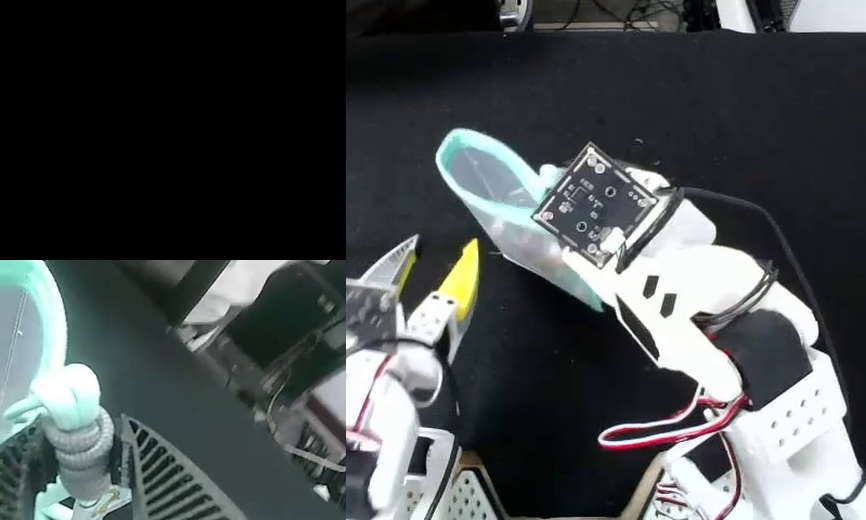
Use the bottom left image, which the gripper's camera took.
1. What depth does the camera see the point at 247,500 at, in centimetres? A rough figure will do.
47 centimetres
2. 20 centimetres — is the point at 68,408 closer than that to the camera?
Yes
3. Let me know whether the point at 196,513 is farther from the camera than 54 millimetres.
Yes
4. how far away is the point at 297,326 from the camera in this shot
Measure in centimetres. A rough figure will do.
140 centimetres
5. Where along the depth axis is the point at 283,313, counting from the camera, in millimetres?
1413 millimetres
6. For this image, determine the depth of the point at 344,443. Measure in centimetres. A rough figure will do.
151 centimetres
